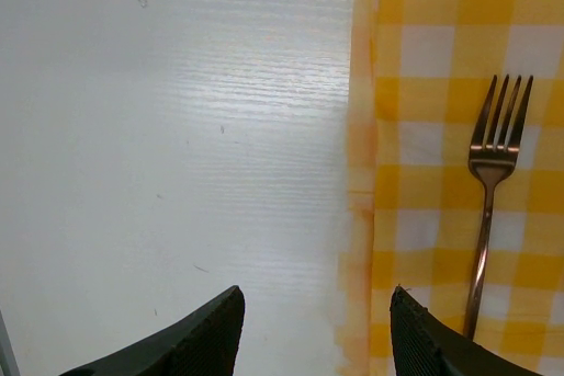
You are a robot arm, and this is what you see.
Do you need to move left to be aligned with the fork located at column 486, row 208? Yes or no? no
